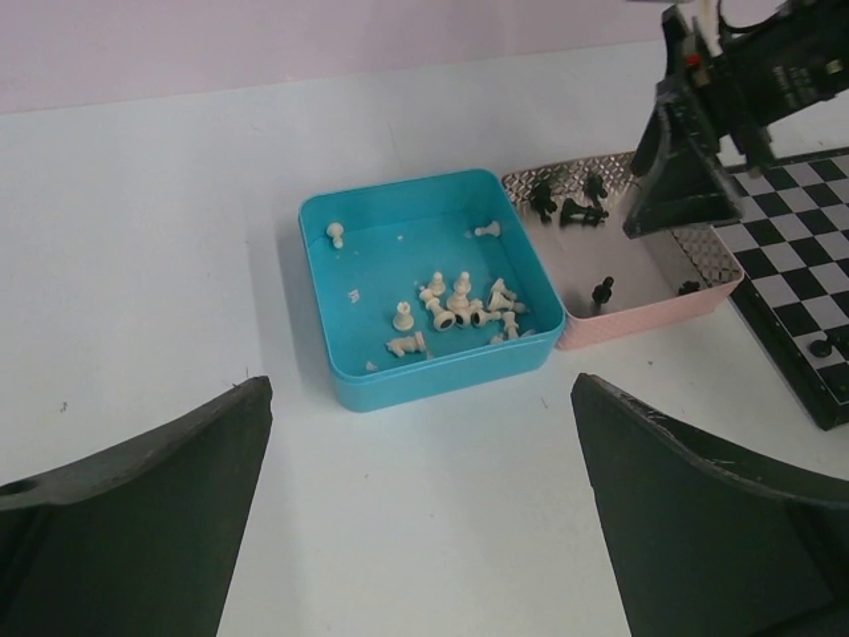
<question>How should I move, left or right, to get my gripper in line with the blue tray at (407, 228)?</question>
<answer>Left</answer>
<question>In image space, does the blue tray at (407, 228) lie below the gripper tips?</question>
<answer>No</answer>
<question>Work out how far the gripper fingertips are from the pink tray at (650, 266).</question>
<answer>41.5 centimetres</answer>
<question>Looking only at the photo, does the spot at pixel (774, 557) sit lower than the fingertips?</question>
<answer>Yes</answer>
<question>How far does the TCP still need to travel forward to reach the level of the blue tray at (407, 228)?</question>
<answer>31.0 centimetres</answer>
